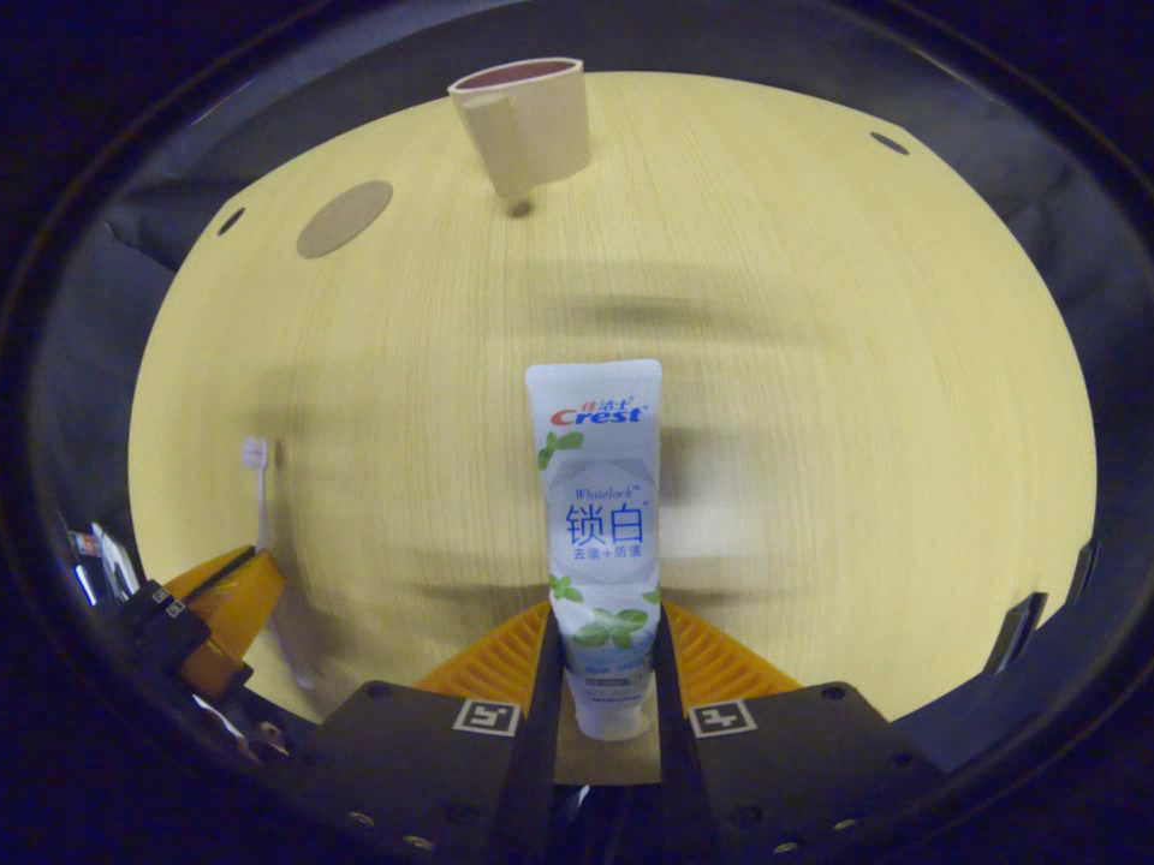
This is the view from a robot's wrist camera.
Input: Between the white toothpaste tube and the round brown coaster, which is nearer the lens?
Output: white toothpaste tube
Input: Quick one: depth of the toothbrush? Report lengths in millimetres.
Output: 156
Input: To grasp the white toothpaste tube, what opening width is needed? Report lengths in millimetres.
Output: 32
